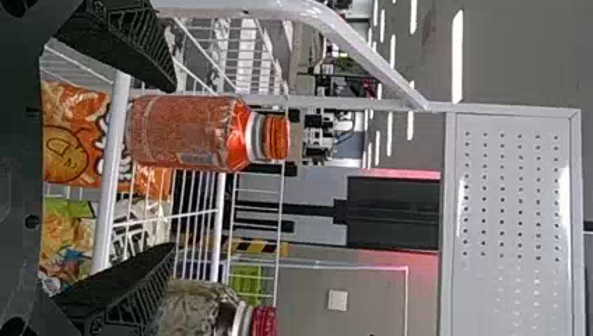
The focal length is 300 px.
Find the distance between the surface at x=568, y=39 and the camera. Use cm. About 216.6 cm
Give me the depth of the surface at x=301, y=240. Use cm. About 212.2 cm
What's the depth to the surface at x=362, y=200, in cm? About 139.4 cm
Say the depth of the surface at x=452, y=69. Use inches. About 163.2 in
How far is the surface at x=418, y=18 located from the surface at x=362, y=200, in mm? About 5806 mm
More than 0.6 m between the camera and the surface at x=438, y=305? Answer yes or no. No
